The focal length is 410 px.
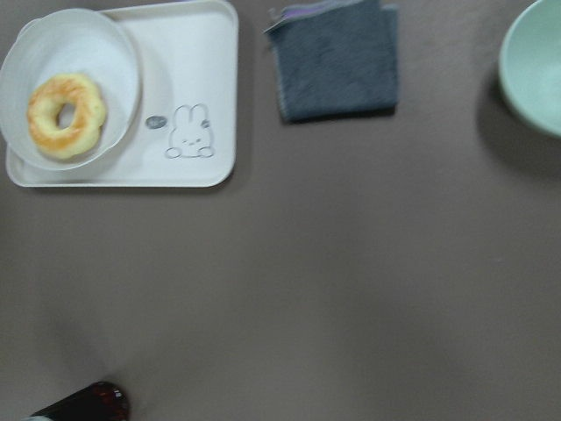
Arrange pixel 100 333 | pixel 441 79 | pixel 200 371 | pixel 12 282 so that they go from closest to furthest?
pixel 441 79
pixel 200 371
pixel 100 333
pixel 12 282

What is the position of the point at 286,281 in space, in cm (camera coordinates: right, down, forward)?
(0.5, 7.6, 43.0)

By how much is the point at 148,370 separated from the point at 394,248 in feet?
0.994

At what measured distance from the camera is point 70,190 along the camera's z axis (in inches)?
19.70

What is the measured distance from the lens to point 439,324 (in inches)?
15.43

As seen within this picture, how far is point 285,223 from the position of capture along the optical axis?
0.435 meters

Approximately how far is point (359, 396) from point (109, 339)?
289mm

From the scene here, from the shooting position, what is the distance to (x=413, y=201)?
0.407 m

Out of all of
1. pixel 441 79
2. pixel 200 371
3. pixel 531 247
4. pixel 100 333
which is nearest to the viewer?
pixel 531 247

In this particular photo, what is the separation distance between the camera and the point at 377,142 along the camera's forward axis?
421 mm

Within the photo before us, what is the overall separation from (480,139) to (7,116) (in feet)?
1.831

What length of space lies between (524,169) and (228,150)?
11.87 inches

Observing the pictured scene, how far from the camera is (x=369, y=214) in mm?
416

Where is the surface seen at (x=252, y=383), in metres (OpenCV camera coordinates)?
(-0.031, 0.184, 0.428)

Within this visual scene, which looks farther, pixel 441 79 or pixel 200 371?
pixel 200 371

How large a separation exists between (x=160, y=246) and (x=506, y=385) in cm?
37.9

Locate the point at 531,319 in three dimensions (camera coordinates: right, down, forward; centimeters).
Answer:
(23.2, 10.2, 37.4)

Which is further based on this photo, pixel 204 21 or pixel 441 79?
pixel 204 21

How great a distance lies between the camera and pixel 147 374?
456 millimetres

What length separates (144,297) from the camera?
465mm

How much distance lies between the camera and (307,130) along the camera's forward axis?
43.9 cm

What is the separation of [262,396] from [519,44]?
1.402 feet

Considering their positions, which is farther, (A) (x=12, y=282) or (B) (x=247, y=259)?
(A) (x=12, y=282)
